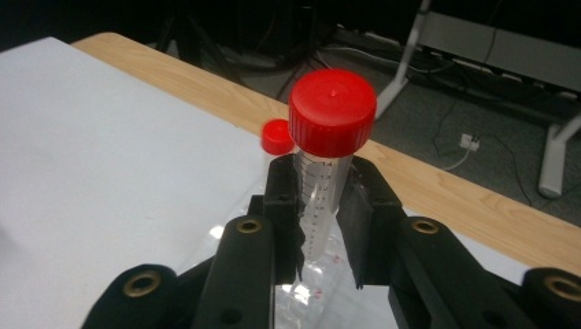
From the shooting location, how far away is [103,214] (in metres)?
0.27

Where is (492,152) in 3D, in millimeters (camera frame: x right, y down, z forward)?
(870, -48, 1271)

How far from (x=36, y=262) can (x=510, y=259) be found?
1.315ft

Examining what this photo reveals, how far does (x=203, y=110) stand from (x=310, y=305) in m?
0.30

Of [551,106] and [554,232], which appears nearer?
[554,232]

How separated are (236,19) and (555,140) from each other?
1.52 m

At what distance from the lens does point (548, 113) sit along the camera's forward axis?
1505 mm

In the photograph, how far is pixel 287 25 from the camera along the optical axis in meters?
1.42

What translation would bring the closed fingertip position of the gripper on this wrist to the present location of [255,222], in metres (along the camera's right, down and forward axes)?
(-0.017, 0.007, -0.041)

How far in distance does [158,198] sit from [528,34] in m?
1.61

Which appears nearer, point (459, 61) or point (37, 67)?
point (37, 67)

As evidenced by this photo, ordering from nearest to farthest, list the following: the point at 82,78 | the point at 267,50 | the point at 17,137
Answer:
the point at 17,137 → the point at 82,78 → the point at 267,50

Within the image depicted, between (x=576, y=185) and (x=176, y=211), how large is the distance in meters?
1.52

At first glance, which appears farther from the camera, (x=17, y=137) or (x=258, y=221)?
(x=17, y=137)

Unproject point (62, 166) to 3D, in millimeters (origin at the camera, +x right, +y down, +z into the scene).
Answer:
(-238, 3, 309)

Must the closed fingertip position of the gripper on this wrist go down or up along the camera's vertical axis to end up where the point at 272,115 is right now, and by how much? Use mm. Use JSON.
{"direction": "up", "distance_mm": 74}

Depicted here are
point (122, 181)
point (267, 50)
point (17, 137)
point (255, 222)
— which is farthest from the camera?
point (267, 50)

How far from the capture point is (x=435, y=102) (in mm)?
1520

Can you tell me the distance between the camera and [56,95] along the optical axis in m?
0.39

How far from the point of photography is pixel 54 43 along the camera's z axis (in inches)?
18.99

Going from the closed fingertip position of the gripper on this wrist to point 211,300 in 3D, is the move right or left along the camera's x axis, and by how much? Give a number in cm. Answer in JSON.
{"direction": "left", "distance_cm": 2.2}

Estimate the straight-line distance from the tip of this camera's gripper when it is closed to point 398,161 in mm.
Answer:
282

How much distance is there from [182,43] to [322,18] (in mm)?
735

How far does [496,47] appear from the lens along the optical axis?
127.1cm

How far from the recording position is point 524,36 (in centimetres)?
119.2

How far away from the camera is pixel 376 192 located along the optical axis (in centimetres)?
7.7

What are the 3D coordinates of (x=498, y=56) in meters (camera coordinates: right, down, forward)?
(0.908, -0.467, 1.289)
